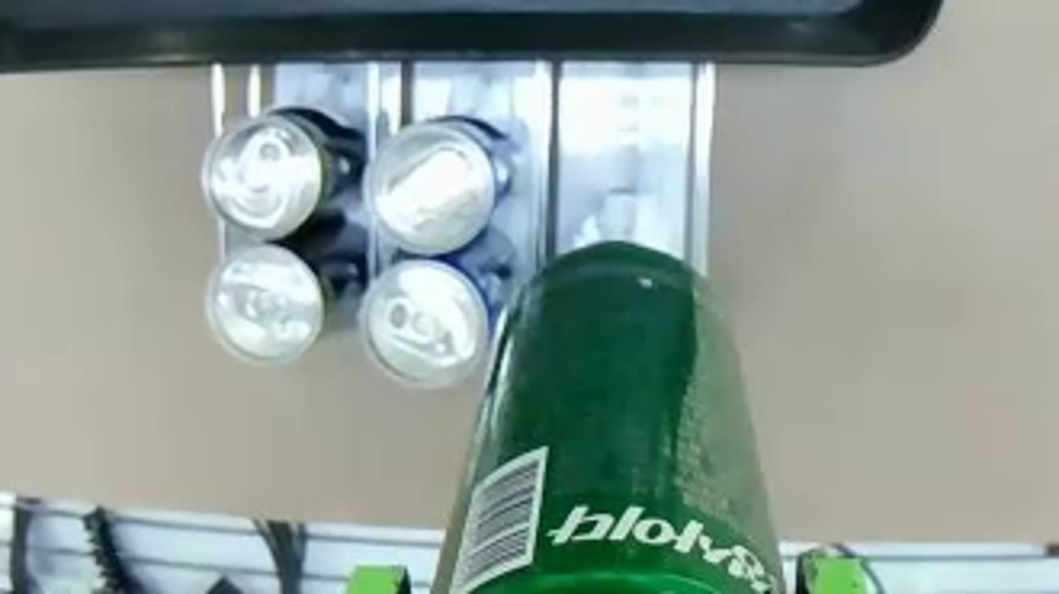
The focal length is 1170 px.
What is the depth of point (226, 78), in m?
0.587
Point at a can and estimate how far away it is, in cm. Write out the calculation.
Location: (444, 171)
Edge pixels: (401, 248), (470, 121)
Span in the image = √((470 - 401)² + (248 - 121)²) = 145 px
Physical span ≈ 5.7 cm
Depth = focal length × physical span / span in the image = 1170 × 5.7 / 145 = 46.0 cm
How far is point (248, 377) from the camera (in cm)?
60.8
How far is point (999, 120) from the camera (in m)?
0.587
